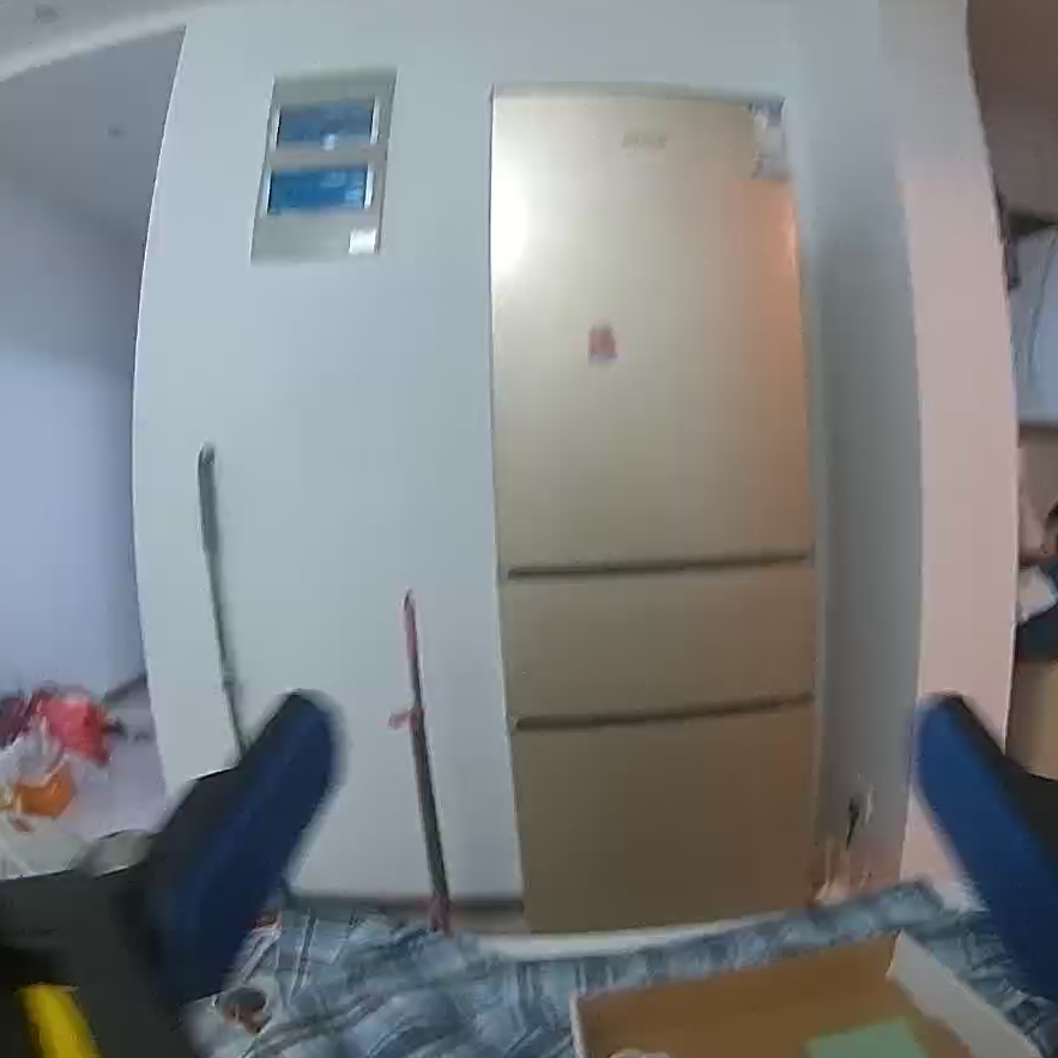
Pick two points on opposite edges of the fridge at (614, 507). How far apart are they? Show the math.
Physical size ~ 51.3 cm
Edges: (497, 512), (810, 500)
Size in pixels = sqrt((810 - 497)**2 + (512 - 500)**2) = 313 px
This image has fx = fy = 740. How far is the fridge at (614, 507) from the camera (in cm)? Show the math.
Depth = focal length * physical size / size in pixels = 740 * 51.3 / 313 = 121.3 cm
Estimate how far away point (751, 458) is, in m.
1.191
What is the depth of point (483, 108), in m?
1.623
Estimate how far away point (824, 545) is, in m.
1.778
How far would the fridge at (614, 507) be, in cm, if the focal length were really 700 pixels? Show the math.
Depth = focal length * physical size / size in pixels = 700 * 51.3 / 313 = 114.7 cm
